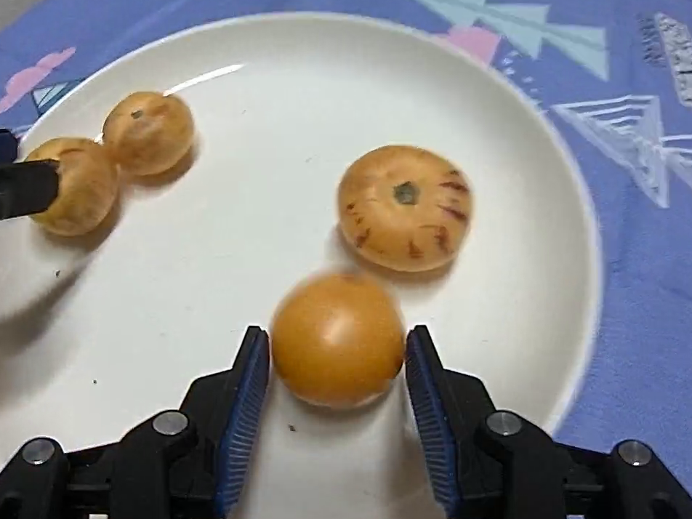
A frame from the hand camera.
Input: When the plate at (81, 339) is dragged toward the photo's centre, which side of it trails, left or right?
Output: Left.
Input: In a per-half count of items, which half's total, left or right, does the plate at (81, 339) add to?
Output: Left.
